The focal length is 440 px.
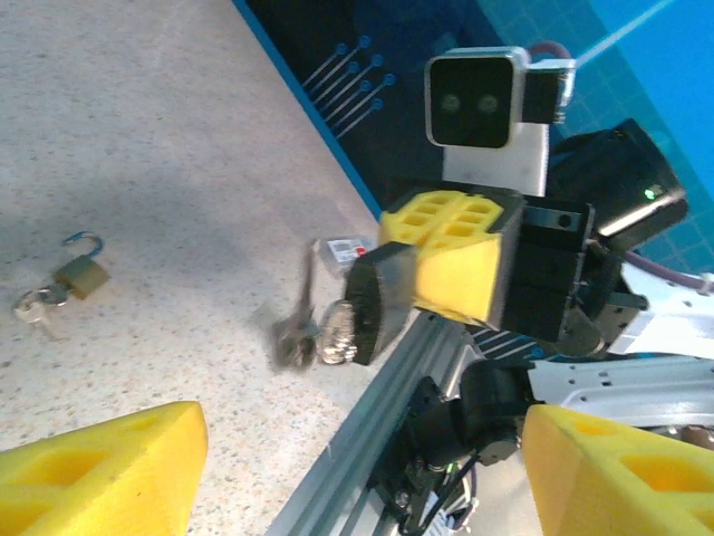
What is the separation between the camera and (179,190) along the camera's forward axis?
410 millimetres

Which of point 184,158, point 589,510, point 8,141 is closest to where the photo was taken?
point 589,510

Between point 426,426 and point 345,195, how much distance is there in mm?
360

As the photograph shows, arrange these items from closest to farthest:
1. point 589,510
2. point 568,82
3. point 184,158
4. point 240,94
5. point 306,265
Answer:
point 589,510, point 568,82, point 184,158, point 306,265, point 240,94

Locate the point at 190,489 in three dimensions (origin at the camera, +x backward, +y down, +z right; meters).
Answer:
(-0.088, 0.045, -0.034)

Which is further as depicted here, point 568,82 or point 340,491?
point 340,491

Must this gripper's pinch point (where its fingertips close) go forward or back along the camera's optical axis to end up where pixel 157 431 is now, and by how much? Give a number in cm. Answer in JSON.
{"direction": "back", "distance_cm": 1.7}

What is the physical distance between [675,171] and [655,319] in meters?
0.403

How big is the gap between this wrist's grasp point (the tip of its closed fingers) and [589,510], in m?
0.044

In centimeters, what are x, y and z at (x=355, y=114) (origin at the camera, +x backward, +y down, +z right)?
(-74.3, -26.2, -0.3)

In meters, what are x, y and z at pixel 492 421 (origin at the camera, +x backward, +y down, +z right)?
(-0.404, 0.144, 0.127)

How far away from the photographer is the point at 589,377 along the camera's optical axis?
1.310 ft

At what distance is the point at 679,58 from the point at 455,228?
59.2cm

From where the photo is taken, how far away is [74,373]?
0.875 ft

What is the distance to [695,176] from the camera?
58.5 centimetres

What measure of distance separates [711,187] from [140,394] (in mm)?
717

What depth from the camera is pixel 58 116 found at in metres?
0.347

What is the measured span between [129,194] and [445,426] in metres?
0.370

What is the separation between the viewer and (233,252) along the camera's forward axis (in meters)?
0.426

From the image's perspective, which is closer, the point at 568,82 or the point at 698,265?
the point at 568,82

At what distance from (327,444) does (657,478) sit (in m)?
0.356

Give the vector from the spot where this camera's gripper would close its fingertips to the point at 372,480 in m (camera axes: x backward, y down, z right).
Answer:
(-0.319, 0.169, 0.013)

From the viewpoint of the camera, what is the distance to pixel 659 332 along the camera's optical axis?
0.311 meters

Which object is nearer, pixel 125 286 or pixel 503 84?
pixel 503 84

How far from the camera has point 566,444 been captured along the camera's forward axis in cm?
7.5

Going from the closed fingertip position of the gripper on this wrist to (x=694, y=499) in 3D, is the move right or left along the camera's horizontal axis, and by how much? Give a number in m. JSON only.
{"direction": "right", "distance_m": 0.044}

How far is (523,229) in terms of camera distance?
0.213m
